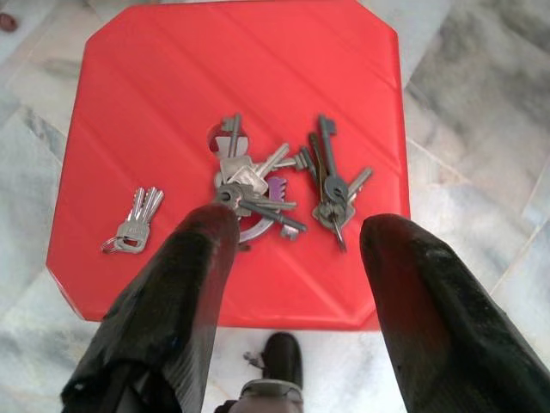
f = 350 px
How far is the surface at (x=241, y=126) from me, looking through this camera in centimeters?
25.1 cm

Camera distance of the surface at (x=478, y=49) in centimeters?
74.4 cm

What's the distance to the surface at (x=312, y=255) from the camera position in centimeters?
22.4 cm

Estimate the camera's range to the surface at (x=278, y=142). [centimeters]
24.5 cm

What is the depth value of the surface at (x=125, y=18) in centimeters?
28.4 cm

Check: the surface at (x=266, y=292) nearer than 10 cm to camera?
nope

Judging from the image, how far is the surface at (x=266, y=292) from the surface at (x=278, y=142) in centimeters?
10.3 cm

